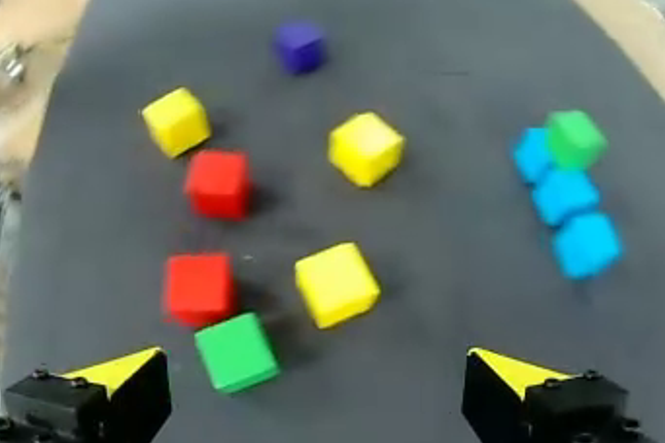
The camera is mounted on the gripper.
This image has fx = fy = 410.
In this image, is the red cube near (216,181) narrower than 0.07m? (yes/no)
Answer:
yes
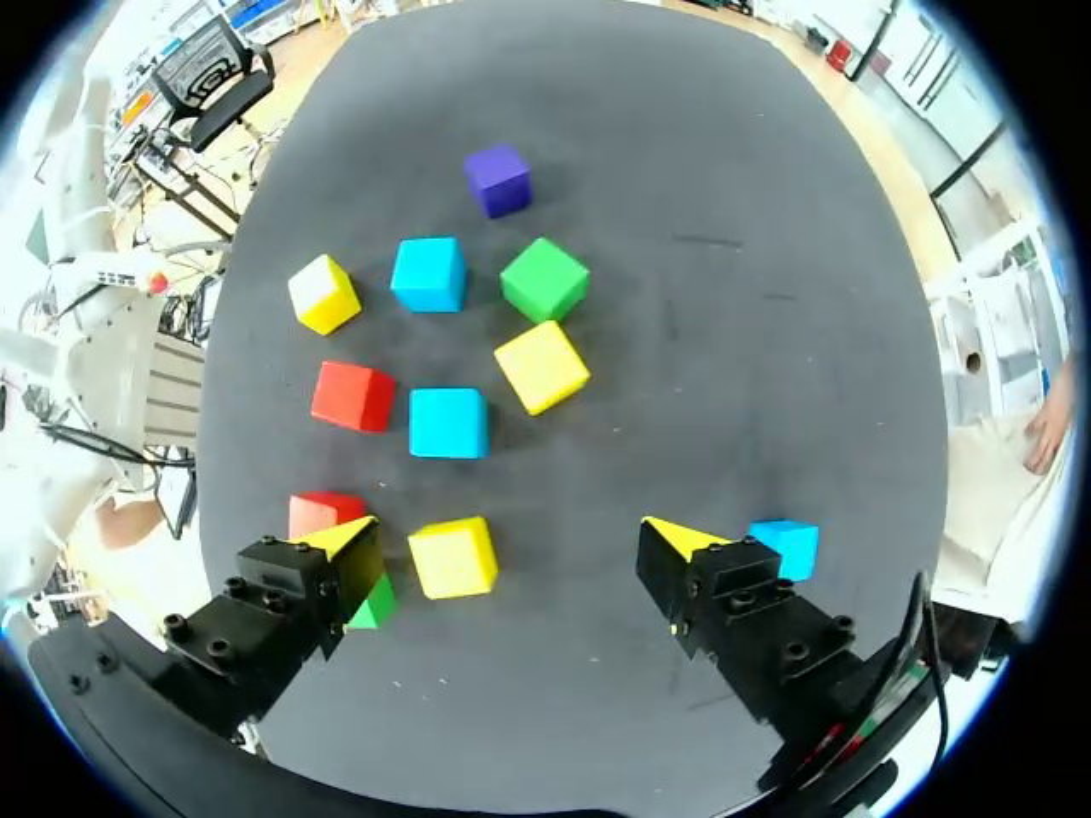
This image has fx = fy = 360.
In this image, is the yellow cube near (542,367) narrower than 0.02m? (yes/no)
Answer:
no
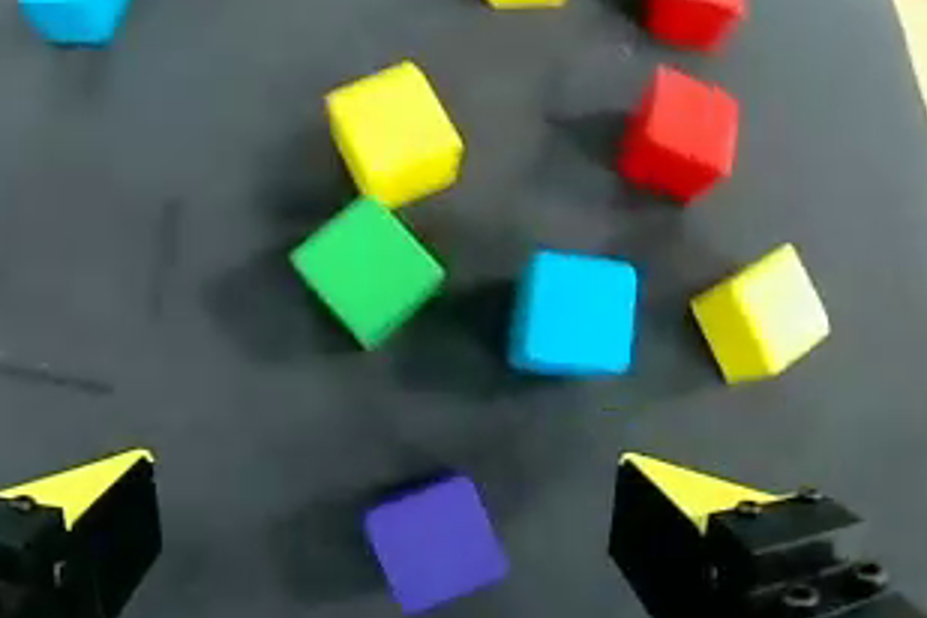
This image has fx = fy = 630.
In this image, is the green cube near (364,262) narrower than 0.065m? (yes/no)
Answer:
yes
